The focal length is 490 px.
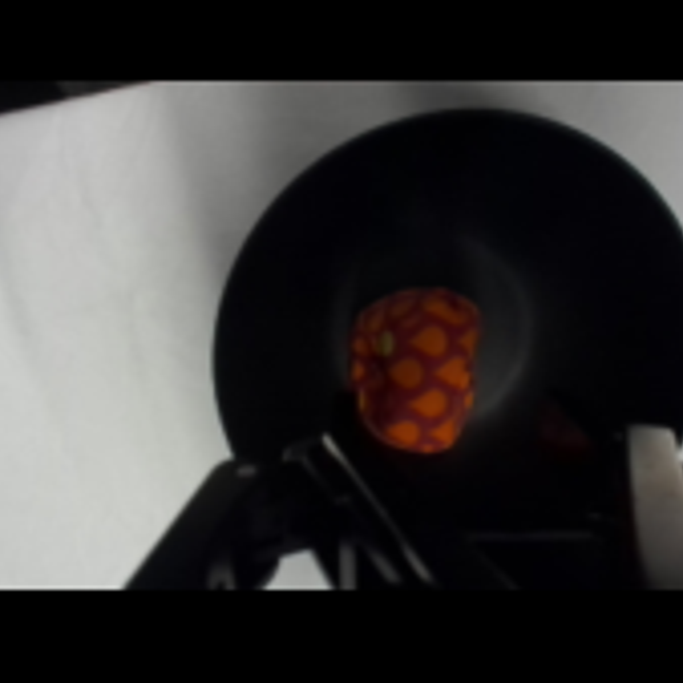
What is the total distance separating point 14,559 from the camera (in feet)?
0.821

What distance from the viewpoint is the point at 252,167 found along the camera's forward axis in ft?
0.708

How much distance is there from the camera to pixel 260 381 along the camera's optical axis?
0.197m

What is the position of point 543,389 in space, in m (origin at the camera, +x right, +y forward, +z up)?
(0.093, 0.222, -0.022)

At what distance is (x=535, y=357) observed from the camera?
0.226 metres

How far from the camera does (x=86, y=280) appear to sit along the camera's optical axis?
0.737ft

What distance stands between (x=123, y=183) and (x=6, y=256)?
6.2cm

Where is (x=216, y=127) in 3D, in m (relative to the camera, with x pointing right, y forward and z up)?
(-0.054, 0.212, 0.092)

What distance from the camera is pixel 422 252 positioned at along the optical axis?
0.722ft

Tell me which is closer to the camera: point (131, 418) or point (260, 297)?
point (260, 297)

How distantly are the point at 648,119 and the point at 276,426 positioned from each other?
211 millimetres

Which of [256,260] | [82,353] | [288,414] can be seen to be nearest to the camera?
[256,260]

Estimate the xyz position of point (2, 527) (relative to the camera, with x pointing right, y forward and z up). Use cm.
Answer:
(-16.7, 24.7, -9.2)

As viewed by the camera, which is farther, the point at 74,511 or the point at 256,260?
the point at 74,511

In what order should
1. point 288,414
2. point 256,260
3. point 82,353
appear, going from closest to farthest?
point 256,260 → point 288,414 → point 82,353

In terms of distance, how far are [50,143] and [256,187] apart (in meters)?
0.089

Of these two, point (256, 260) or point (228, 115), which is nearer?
point (256, 260)

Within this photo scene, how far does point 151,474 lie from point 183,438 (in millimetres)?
25

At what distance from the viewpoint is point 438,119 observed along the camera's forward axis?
16.2 centimetres

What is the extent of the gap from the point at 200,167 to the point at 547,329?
0.172 metres

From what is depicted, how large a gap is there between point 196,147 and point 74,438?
148 mm

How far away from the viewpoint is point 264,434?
0.193 m

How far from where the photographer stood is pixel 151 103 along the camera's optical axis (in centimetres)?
21.1
